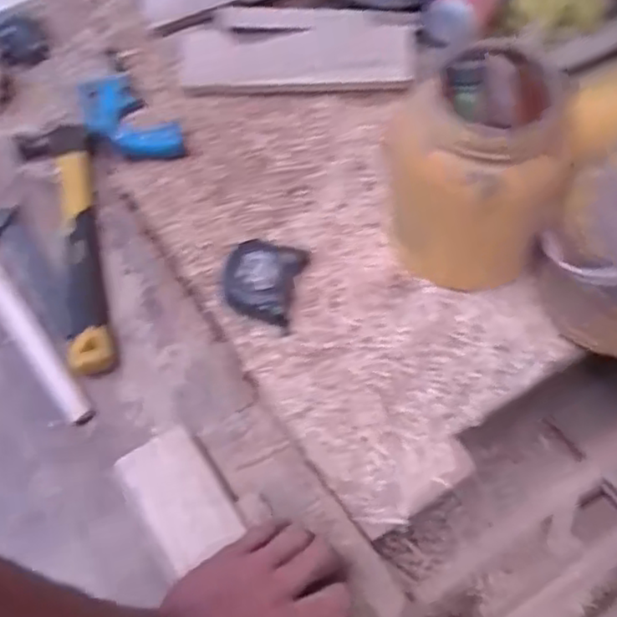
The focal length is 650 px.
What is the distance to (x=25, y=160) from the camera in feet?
2.51

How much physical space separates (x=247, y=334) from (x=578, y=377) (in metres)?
0.53

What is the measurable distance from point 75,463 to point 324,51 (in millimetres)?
547

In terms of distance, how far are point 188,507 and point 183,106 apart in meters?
0.49

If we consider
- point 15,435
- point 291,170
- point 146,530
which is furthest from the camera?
point 291,170

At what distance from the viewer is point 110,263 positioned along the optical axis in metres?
0.69

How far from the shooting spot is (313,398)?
2.102 ft

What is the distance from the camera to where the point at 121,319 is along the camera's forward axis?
2.155ft

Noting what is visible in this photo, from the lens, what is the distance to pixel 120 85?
0.82 metres

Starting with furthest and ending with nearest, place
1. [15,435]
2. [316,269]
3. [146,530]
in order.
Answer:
1. [316,269]
2. [15,435]
3. [146,530]

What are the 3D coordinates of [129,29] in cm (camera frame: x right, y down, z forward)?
(-23.2, -36.0, 83.7)

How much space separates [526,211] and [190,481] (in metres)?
0.38

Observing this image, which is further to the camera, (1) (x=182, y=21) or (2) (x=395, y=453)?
(1) (x=182, y=21)

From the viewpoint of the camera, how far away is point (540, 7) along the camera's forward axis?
77.3cm

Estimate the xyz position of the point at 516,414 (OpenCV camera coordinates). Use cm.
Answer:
(31.5, 16.0, 97.6)

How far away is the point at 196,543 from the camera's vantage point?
53.6cm

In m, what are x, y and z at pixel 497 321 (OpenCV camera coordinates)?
(0.196, 0.013, 0.670)

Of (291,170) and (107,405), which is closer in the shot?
(107,405)

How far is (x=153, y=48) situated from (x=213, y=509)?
1.943ft

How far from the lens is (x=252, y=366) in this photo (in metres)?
0.66

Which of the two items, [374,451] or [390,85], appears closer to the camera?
[374,451]

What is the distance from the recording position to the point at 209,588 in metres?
0.48

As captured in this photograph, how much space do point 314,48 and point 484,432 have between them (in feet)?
1.98
